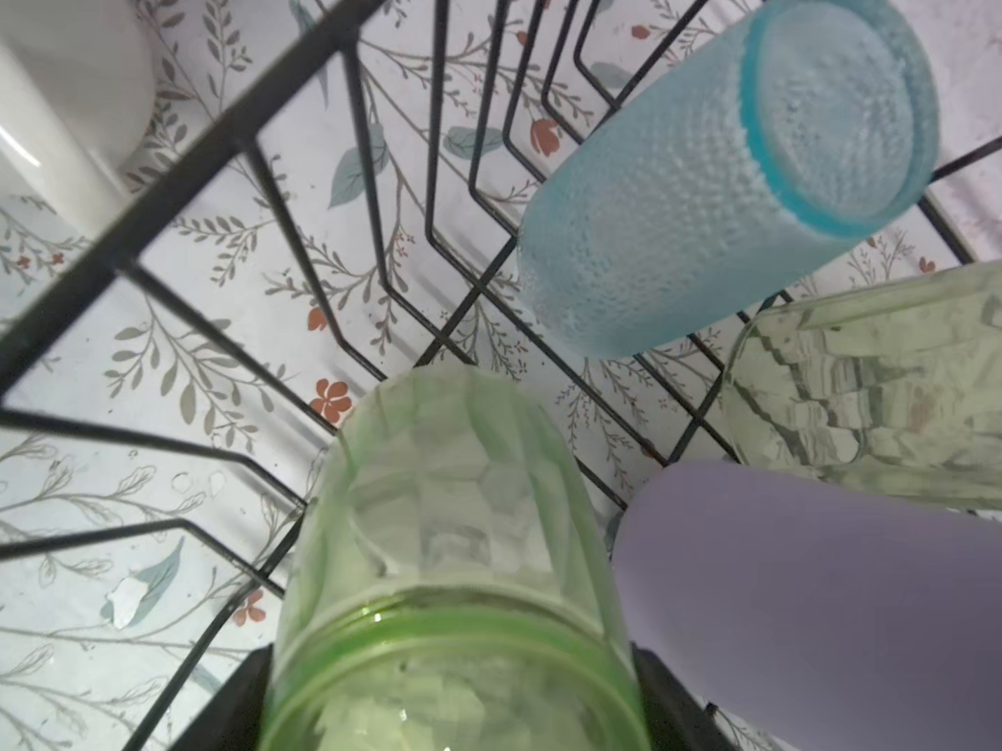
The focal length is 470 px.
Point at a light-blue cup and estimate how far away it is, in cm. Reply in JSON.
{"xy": [719, 183], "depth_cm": 10.5}
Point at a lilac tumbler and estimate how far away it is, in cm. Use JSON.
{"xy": [878, 619], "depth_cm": 10.8}
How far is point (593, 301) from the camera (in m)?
0.16
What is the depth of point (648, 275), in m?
0.13
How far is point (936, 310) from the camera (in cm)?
14.3
